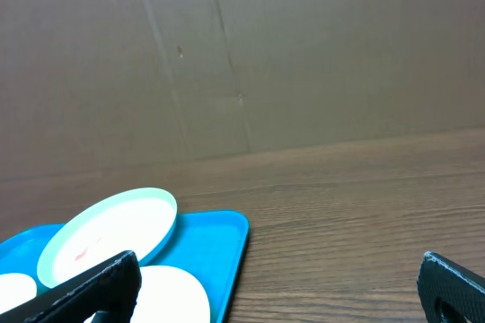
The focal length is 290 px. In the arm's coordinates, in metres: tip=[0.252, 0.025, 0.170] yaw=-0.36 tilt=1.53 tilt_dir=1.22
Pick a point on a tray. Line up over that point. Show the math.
Tray: at (213, 238)
Going straight down, the gripper lands: below the picture
Offset right in the picture ≈ -0.126 m
Offset up in the picture ≈ 0.243 m
Picture right, in the arm's axes = (cos(yaw), sin(yaw)) = (cos(-0.36), sin(-0.36)) = (0.936, -0.352)
Picture up, in the arm's axes = (-sin(yaw), cos(yaw)) = (0.352, 0.936)
Move = offset right × picture right + offset up × picture up = -0.126 × (0.936, -0.352) + 0.243 × (0.352, 0.936) = (-0.032, 0.272) m
New position = tip + move = (0.252, 0.025) + (-0.032, 0.272) = (0.220, 0.297) m
Length of the move = √((-0.032)² + 0.272²) = 0.274 m
Lined up to begin with (within 0.02 m)? 0.274 ≥ 0.02, so no
